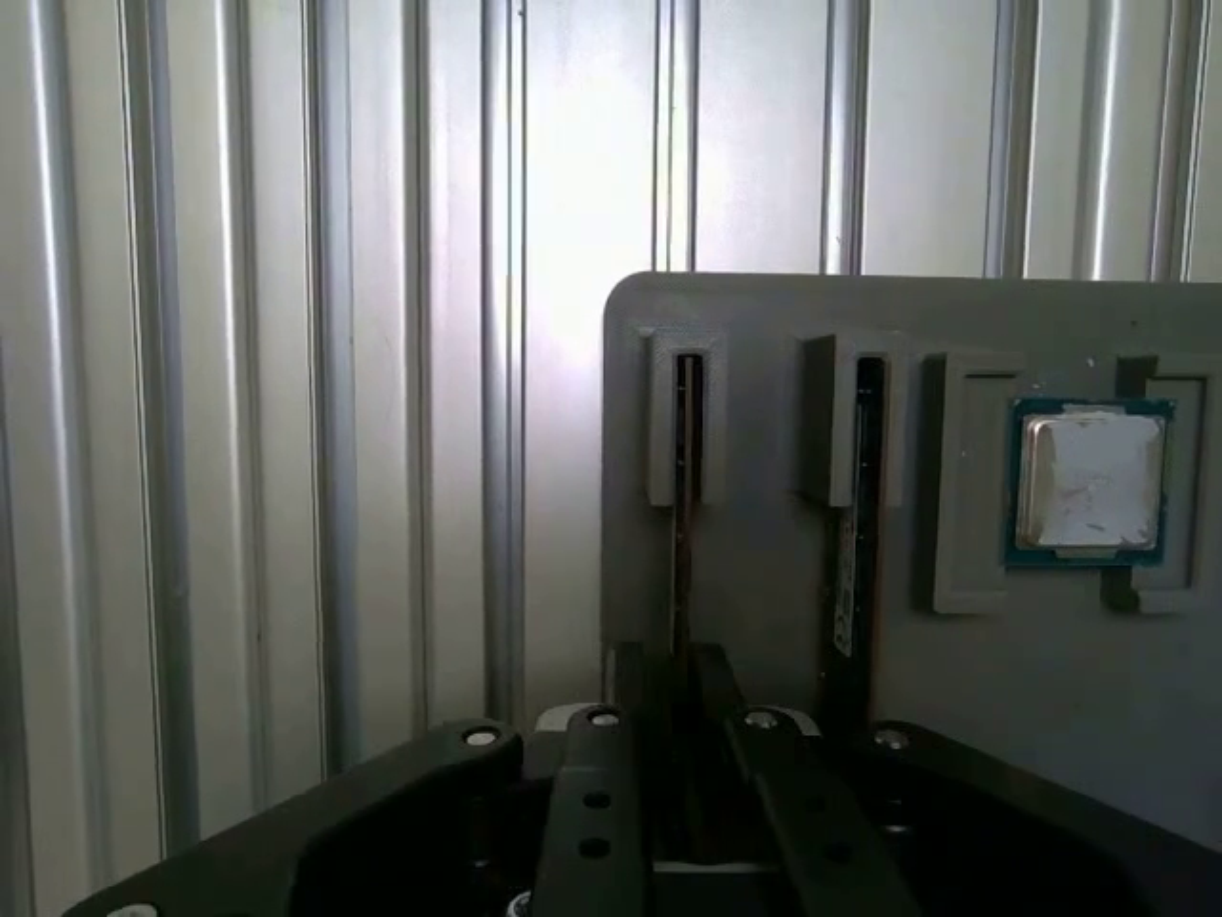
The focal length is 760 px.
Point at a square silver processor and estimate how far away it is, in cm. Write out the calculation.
Position in the image: (1093, 459)
Opposite edges: (1086, 554), (1095, 407)
Apparent span = √((1095 - 1086)² + (554 - 407)²) = 147 px
Real span ≈ 3.2 cm
Depth = focal length × real span / apparent span = 760 × 3.2 / 147 = 16.5 cm
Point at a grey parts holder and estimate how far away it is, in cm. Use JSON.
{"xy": [1079, 673], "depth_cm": 17.7}
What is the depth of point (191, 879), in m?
0.076
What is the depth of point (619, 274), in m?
0.171
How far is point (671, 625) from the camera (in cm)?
16.4
